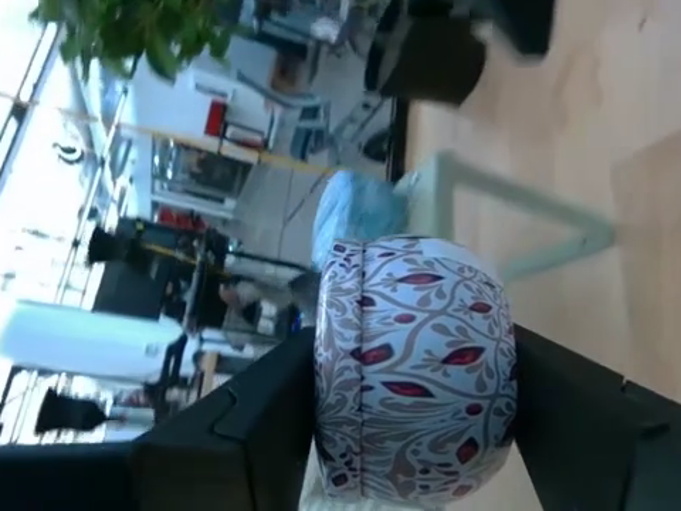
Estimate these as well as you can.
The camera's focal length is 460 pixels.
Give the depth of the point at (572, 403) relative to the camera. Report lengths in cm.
~7 centimetres

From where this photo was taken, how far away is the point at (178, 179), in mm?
~3808 millimetres

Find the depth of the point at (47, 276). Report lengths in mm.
~3565 millimetres

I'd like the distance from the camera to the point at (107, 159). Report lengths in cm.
~367 centimetres

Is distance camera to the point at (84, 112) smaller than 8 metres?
yep

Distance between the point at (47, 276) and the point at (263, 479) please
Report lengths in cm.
~414 centimetres

